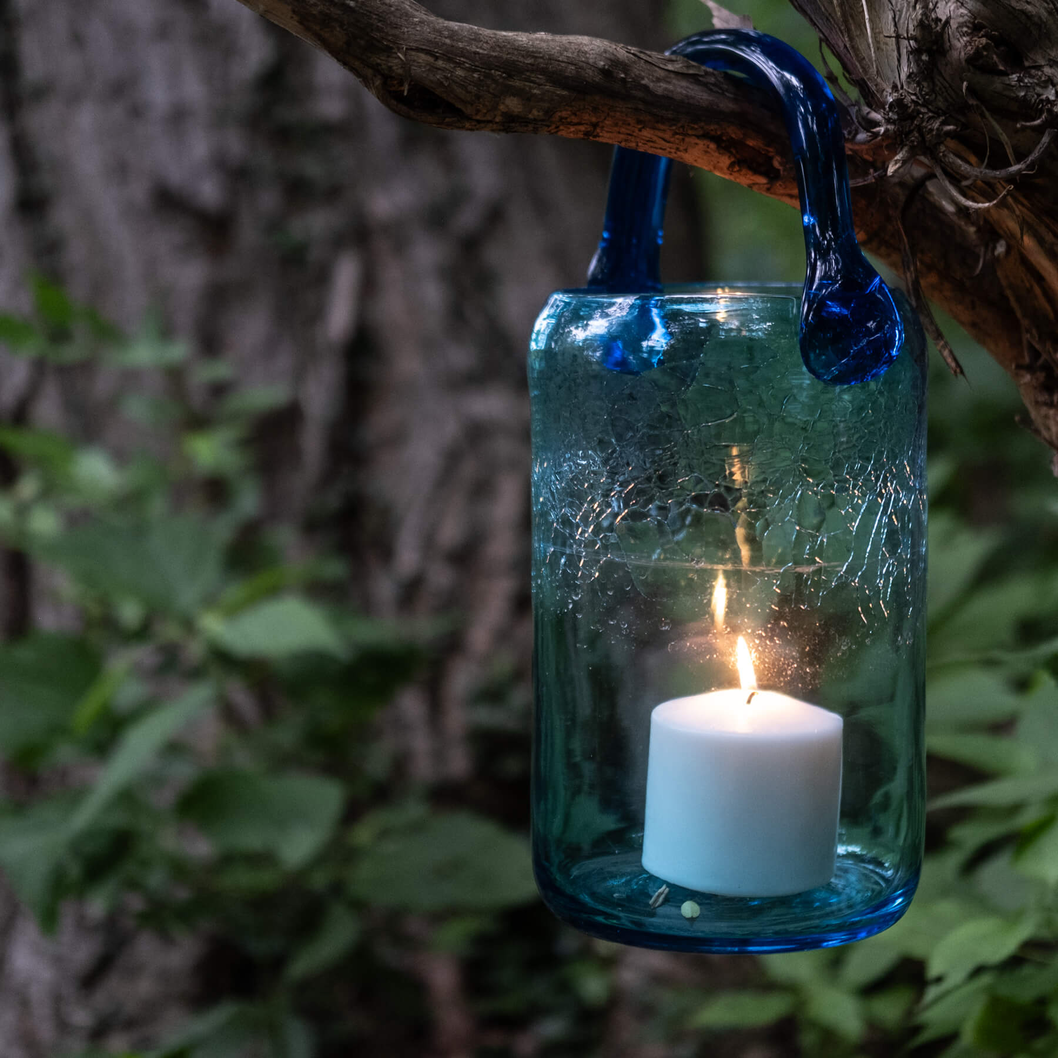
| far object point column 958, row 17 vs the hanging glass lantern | hanging glass lantern |
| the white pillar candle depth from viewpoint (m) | 0.535 |
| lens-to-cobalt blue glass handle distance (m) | 0.502 |
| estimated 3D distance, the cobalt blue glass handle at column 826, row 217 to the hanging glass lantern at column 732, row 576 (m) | 0.134 |
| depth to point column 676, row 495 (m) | 0.562 |
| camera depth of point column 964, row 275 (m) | 0.561 |
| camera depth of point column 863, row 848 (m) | 0.575 |
